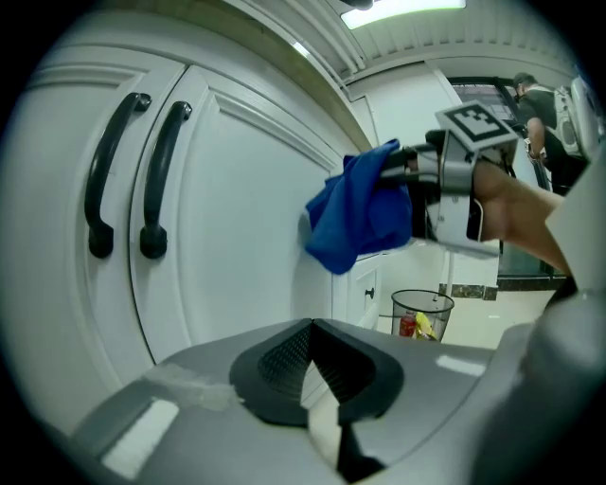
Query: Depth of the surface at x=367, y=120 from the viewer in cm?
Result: 125.8
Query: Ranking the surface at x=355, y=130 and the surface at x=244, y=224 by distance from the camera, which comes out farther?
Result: surface at x=355, y=130
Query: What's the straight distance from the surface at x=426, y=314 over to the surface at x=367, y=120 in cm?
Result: 193.7
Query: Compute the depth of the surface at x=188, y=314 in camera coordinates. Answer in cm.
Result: 8.1
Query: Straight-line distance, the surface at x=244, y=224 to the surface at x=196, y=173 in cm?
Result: 5.9
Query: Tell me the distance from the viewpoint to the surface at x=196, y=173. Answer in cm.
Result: 8.7
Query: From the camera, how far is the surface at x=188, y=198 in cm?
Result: 8.4
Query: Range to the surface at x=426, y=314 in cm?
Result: 35.2
